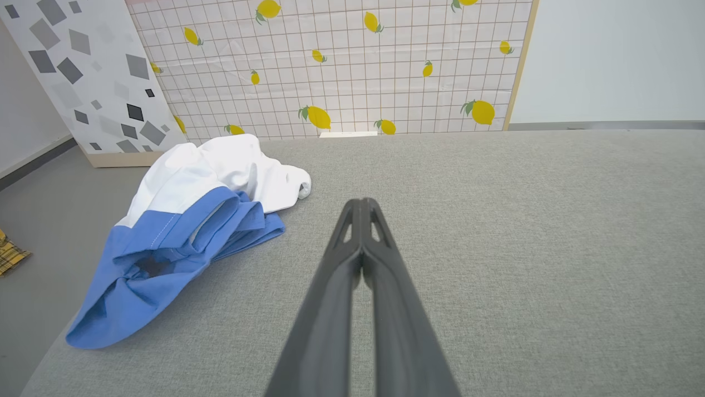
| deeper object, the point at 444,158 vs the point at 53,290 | point at 53,290 |
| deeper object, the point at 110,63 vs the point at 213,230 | point at 110,63 |
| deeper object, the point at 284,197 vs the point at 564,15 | point at 564,15 |
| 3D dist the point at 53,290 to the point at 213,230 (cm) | 88.0 |
